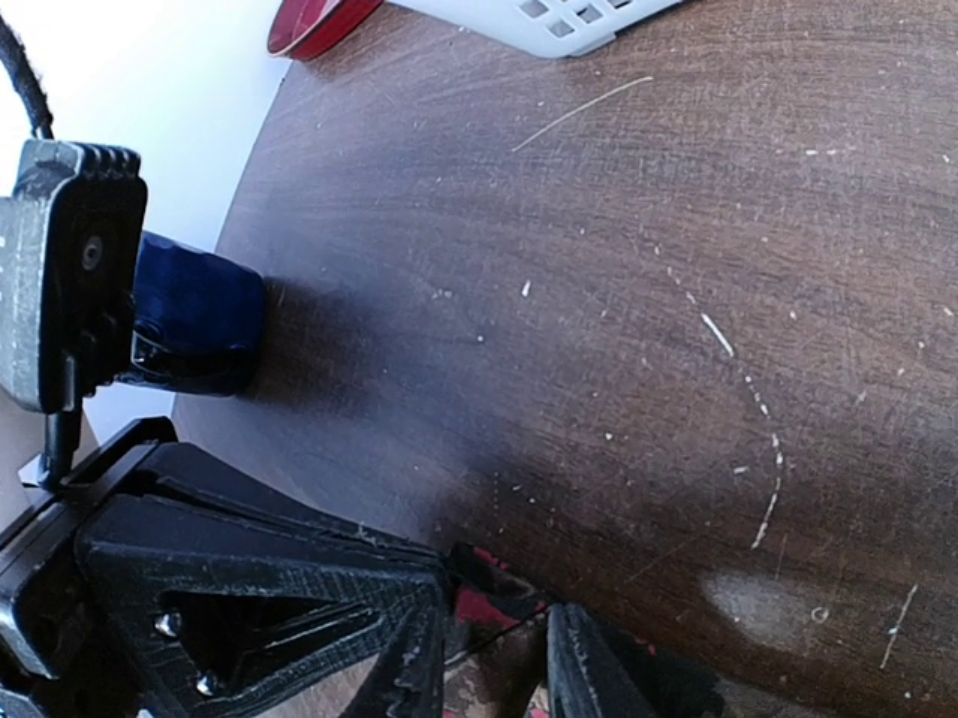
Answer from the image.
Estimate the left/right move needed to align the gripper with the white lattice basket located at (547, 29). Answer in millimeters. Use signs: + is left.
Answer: -17
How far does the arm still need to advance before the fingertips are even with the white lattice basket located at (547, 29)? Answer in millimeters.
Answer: 97
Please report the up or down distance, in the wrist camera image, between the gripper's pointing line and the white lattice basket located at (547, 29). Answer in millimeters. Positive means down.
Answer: -125
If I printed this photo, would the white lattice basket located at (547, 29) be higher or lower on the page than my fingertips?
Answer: higher
